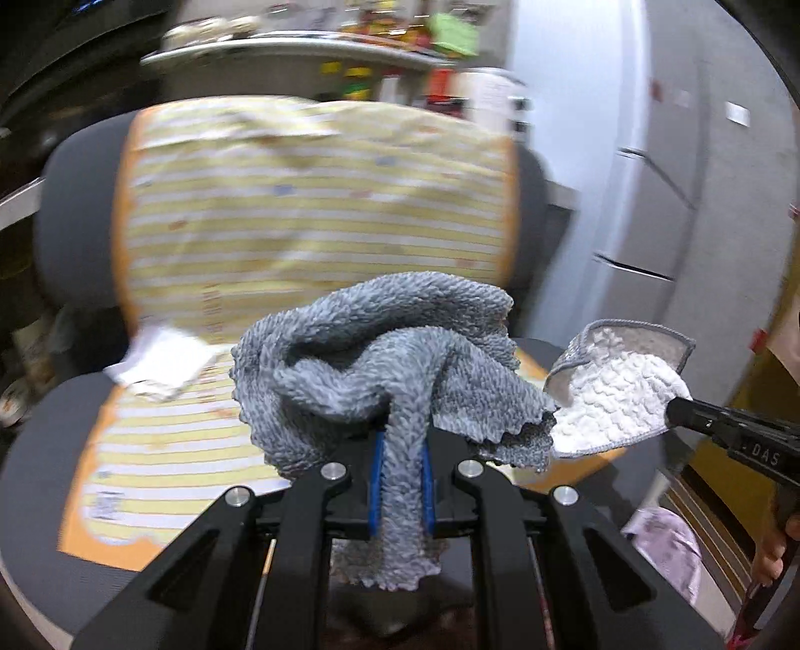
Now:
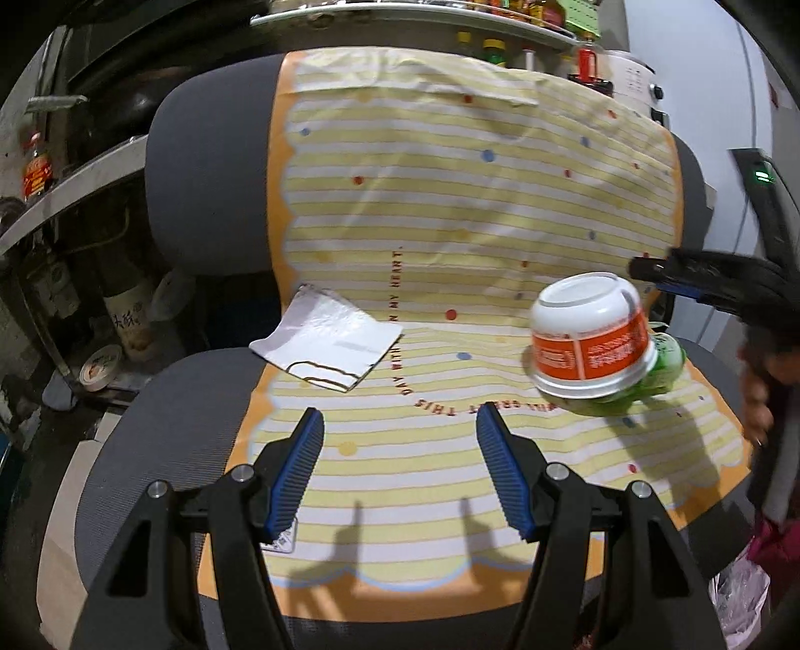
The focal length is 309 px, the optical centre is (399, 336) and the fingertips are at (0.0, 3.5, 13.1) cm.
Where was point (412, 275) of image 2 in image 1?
[229, 302]
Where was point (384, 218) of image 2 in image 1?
[200, 255]
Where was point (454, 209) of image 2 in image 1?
[256, 241]
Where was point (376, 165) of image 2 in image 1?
[192, 210]
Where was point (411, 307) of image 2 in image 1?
[231, 330]
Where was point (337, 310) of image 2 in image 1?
[169, 337]
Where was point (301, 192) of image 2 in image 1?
[138, 238]
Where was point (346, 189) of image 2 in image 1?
[170, 232]
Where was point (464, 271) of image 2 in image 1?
[267, 295]
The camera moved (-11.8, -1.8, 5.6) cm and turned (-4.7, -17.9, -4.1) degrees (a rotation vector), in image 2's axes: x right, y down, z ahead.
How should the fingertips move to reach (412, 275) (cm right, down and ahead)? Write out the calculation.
Same point in image 1: (229, 302)
Lens distortion: too large to triangulate
Depth ~ 35.2 cm
Right of the camera ~ 1.6 cm
Down from the camera ~ -7.1 cm
From the fingertips = (right, down, depth) - fingertips = (1.6, -7.1, 35.2) - (0.0, 3.5, 13.1) = (1.6, -10.6, 22.1) cm
Between the fingers? no
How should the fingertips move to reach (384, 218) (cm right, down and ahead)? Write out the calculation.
Same point in image 1: (200, 255)
Lens distortion: too large to triangulate
Depth ~ 31.4 cm
Right of the camera ~ -1.6 cm
Down from the camera ~ -12.6 cm
From the fingertips = (right, down, depth) - fingertips = (-1.6, -12.6, 31.4) - (0.0, 3.5, 13.1) = (-1.6, -16.1, 18.3) cm
Between the fingers? no
